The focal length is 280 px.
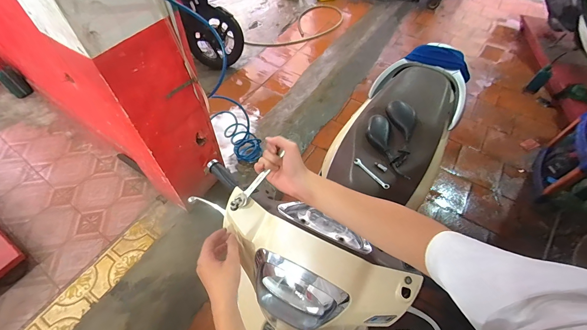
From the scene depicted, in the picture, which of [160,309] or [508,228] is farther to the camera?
[508,228]

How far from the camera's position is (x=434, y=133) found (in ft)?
3.410

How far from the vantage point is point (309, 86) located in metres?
2.328

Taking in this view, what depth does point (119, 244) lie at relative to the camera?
154.9 centimetres

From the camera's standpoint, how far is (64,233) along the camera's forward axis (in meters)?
1.596

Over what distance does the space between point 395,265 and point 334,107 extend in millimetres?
1820

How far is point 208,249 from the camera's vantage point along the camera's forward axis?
527mm

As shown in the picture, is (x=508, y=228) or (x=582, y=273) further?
(x=508, y=228)

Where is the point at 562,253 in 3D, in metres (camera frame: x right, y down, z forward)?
(1.232, 0.407, 1.281)

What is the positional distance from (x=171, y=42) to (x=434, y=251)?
3.523 ft

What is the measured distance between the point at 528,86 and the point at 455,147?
2.839ft

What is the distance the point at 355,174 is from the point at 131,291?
1227mm

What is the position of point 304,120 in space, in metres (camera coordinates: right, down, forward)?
(0.083, -0.338, 2.130)

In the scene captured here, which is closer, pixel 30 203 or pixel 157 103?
pixel 157 103

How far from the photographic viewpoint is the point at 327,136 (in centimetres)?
210.1

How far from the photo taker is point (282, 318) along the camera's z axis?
58.5cm

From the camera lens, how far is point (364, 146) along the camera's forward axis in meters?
1.047

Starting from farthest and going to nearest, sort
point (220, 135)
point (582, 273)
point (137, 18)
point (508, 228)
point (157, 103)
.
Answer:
1. point (220, 135)
2. point (508, 228)
3. point (157, 103)
4. point (137, 18)
5. point (582, 273)

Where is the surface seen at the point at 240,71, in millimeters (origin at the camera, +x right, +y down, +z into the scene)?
(-508, -907, 2707)

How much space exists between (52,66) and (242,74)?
5.038ft

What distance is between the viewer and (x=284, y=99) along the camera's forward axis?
7.390 feet

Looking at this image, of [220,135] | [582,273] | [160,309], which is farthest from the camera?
[220,135]

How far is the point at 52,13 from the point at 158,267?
1202 millimetres
